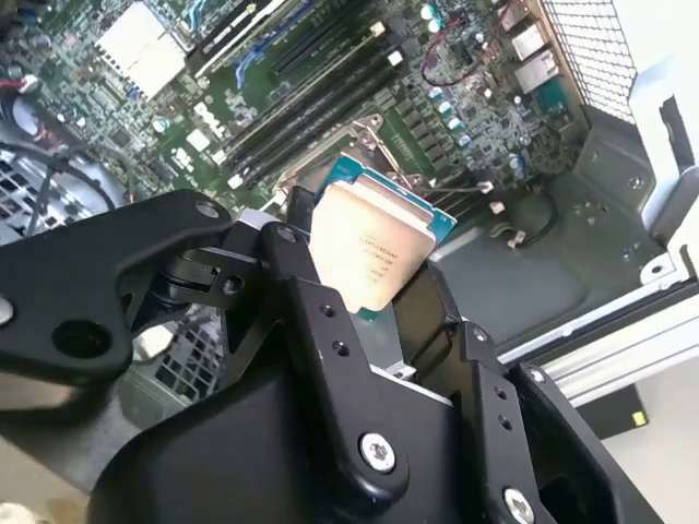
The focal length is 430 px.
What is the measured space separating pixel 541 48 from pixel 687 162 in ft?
0.378

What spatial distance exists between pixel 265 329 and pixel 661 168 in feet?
0.647

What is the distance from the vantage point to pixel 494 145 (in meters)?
0.322

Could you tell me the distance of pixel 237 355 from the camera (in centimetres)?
10.1

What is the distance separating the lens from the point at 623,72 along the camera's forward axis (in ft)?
0.612

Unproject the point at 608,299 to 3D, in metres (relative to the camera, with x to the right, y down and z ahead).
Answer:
(0.133, 0.020, 0.219)

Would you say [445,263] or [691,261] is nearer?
[691,261]

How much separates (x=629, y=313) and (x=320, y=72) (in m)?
0.238

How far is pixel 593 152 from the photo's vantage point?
259 mm

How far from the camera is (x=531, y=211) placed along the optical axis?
1.065ft

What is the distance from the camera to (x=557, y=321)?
0.773 ft

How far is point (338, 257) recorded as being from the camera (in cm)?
14.6

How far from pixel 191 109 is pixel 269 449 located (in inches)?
11.80

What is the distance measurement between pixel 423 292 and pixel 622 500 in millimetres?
77

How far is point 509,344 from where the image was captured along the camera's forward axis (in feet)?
0.808

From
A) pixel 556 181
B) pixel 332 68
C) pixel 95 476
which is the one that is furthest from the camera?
pixel 556 181

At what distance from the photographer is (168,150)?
0.325 m

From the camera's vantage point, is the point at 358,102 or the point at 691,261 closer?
the point at 691,261

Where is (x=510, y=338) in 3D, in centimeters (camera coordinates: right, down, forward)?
(9.6, 4.6, 25.4)

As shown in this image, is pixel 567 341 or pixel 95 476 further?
pixel 567 341

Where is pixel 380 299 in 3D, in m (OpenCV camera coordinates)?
(0.012, 0.014, 0.156)

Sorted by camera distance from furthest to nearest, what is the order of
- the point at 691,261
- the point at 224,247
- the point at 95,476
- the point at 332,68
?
the point at 332,68 → the point at 691,261 → the point at 224,247 → the point at 95,476
